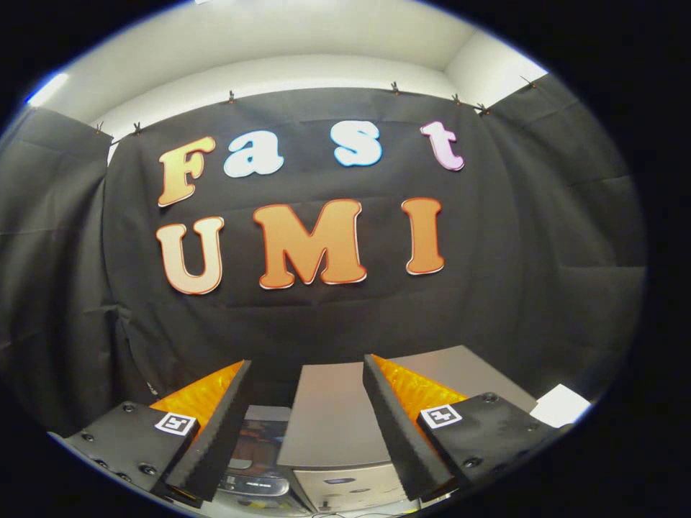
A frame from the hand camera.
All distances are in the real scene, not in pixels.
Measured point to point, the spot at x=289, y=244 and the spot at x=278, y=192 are 22.6 centimetres apart.
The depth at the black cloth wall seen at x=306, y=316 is 80.7 centimetres.
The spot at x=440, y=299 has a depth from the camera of 86.1 centimetres.
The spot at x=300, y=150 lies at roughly 78.8 centimetres from the camera.
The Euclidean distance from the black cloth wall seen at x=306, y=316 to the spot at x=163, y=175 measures 93.1 centimetres.
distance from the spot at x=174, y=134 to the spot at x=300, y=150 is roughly 66.1 centimetres
